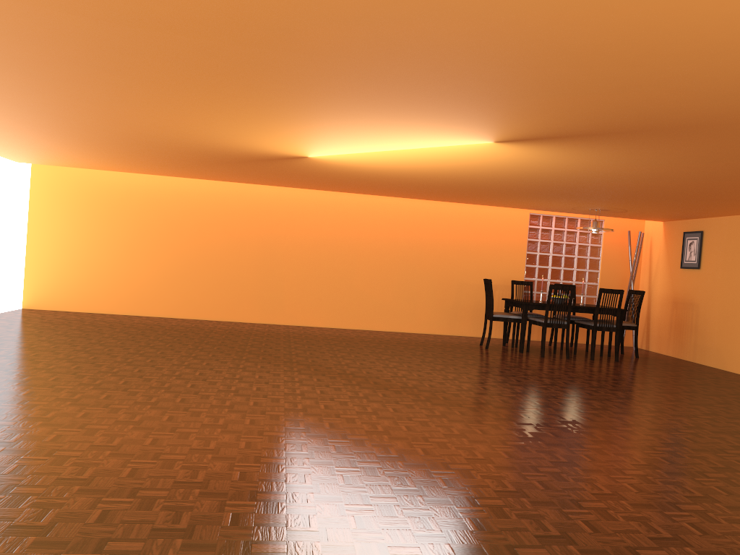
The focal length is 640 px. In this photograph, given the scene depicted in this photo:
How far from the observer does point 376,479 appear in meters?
2.63

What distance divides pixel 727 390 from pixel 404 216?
167 inches

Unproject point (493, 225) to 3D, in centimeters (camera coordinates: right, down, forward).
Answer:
(165, -70, 856)

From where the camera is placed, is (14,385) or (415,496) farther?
(14,385)

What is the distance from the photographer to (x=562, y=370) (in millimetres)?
6121

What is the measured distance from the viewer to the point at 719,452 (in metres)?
3.51

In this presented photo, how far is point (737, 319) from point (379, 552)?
635cm

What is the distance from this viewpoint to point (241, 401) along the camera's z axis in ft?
12.6

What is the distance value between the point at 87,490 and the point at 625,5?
7.87 feet

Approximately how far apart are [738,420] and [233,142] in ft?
13.5

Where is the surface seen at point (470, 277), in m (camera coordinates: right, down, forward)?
(1.33, 0.00, 8.54)

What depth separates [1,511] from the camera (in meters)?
2.06

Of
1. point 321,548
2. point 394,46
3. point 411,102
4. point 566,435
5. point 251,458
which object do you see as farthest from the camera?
point 566,435

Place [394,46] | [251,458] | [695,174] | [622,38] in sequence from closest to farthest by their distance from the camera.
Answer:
[622,38]
[394,46]
[251,458]
[695,174]

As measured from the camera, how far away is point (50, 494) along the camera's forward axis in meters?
2.22

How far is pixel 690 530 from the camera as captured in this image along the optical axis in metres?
2.34

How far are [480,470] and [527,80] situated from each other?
5.63 ft

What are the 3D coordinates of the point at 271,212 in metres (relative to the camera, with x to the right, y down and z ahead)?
(-1.25, -0.83, 8.15)

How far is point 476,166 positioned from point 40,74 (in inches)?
123

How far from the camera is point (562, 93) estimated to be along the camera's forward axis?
2.89 m

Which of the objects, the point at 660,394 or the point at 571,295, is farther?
the point at 571,295

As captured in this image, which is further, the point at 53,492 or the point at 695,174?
the point at 695,174

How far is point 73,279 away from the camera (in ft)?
25.8
